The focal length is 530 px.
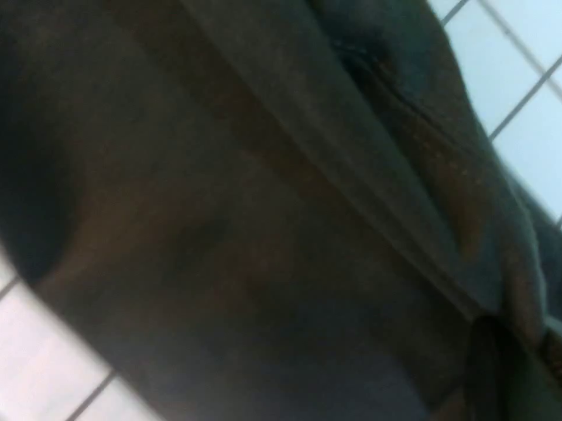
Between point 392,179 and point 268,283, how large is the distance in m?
0.061

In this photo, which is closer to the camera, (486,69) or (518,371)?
(518,371)

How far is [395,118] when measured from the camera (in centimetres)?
19.7

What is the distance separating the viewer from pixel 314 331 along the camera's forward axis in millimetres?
202

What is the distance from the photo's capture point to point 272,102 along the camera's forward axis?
0.196 metres

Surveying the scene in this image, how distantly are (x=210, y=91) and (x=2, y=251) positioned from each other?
90 millimetres

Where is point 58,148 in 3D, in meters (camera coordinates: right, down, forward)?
(-0.076, -0.021, 0.190)

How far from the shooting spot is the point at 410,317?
8.10 inches

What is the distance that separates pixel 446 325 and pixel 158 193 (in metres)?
0.122

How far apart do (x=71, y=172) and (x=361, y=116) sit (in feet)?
0.343

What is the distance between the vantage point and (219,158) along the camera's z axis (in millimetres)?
198

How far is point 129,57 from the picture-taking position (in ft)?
0.632

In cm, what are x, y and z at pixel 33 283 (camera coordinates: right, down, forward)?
(-8.5, 2.6, 19.1)

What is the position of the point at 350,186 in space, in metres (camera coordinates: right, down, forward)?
(0.026, -0.009, 0.199)

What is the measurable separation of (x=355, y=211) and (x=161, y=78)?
0.282ft

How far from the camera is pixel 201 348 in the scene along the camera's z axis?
0.650ft

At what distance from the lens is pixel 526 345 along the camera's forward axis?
3.65 inches

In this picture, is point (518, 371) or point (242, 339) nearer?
point (518, 371)

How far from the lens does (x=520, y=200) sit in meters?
0.210

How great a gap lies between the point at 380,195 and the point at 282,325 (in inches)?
2.42

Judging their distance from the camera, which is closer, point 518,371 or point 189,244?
point 518,371
